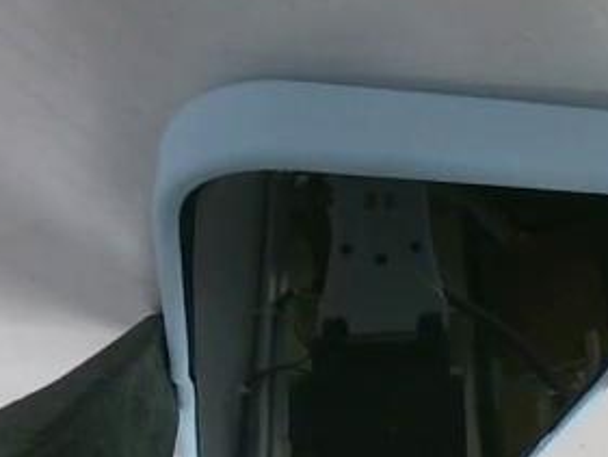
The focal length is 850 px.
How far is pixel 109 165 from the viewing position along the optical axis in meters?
0.11

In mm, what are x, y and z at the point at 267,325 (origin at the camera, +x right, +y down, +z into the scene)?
(-5, 14, 126)

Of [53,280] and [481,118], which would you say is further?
[53,280]

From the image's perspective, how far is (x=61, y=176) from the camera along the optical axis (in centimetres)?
11.5

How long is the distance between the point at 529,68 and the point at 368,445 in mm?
89

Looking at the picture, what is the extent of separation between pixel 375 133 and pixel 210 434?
0.261 feet

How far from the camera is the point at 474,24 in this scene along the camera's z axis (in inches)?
3.52

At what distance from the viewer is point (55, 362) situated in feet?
0.55

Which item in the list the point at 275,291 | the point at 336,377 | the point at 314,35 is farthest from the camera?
the point at 336,377

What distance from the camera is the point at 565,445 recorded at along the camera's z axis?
0.21m

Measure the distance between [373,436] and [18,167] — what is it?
3.12 inches

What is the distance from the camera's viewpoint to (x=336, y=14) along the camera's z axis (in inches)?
3.51

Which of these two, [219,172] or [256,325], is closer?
[219,172]

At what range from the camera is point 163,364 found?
0.433 ft

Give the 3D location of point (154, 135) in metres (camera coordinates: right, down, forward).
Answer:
(-0.018, -0.011, 0.108)

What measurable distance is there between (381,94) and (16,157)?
48mm

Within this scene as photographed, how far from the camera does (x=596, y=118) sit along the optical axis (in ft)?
0.32

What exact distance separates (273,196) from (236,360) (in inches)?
1.61

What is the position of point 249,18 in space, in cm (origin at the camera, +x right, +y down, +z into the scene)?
(-0.5, -2.2, 9.1)

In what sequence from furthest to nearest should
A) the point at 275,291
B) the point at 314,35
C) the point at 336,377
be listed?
the point at 336,377
the point at 275,291
the point at 314,35

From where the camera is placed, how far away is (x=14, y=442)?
93 millimetres

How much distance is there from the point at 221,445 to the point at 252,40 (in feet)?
0.29

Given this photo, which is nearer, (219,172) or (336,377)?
(219,172)
